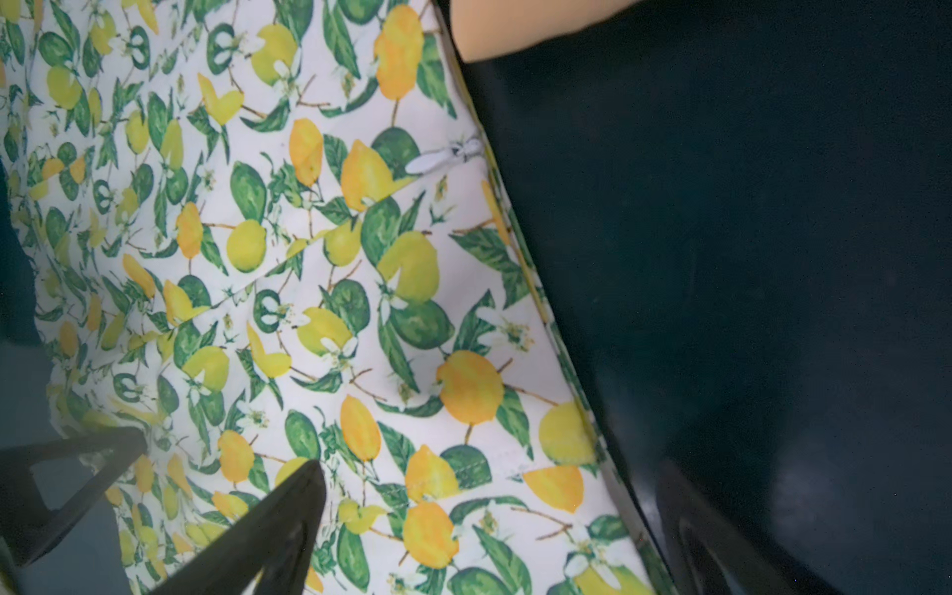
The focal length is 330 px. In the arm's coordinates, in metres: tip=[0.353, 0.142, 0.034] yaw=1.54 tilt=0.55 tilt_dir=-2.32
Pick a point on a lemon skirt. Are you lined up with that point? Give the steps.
Lemon skirt: pixel (292, 302)
Where the gripper would land: (506, 443)
Gap right in the image ≈ -0.099 m
Gap up in the image ≈ 0.039 m
Image right, in the arm's axes = (cos(yaw), sin(yaw)) = (cos(1.54), sin(1.54)) = (0.031, 1.000)
Image up, in the arm's axes = (-sin(yaw), cos(yaw)) = (-1.000, 0.031)
Move = gap right · image right + gap up · image up = -0.099 · (0.031, 1.000) + 0.039 · (-1.000, 0.031) = (-0.042, -0.098) m
Target = tip + move = (0.353, 0.142) + (-0.042, -0.098) = (0.311, 0.044) m
Length of the move = √((-0.042)² + (-0.098)²) = 0.107 m
Lined up (within 0.02 m)? 0.107 ≥ 0.02, so no
